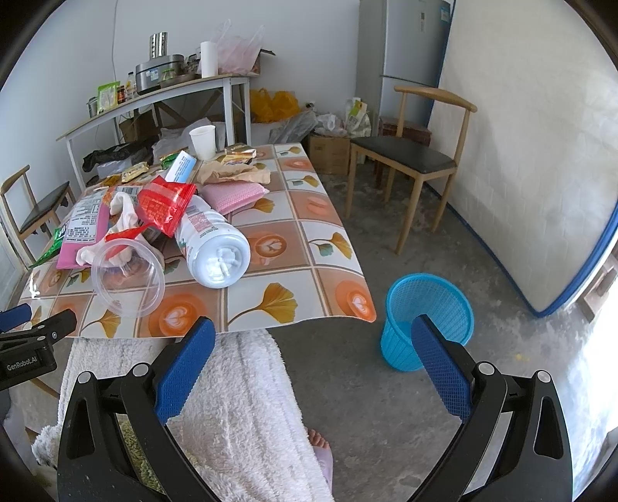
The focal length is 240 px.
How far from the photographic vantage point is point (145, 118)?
55.56 inches

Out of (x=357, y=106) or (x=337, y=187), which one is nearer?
(x=337, y=187)

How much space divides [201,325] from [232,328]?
0.113 meters

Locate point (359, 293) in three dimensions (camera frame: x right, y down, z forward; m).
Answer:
(0.051, 0.045, 0.266)

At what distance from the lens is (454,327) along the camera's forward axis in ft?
1.859

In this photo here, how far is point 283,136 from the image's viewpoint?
50.36 inches

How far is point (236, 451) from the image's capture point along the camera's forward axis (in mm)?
152

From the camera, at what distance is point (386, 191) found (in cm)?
129.6

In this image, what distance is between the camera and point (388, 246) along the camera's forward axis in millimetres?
1032

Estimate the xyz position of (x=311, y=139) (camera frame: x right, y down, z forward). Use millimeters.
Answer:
(-28, -743, 1413)

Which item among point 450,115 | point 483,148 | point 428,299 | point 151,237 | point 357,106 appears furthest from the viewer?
point 357,106

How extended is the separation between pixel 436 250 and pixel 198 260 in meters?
1.070

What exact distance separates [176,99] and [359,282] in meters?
2.256

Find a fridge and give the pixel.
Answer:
(409, 58)

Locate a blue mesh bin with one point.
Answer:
(430, 297)

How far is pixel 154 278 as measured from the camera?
0.238 meters

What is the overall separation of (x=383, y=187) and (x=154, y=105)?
213.1 centimetres

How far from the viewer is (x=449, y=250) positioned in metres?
1.032

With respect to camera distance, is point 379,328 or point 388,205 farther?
point 388,205
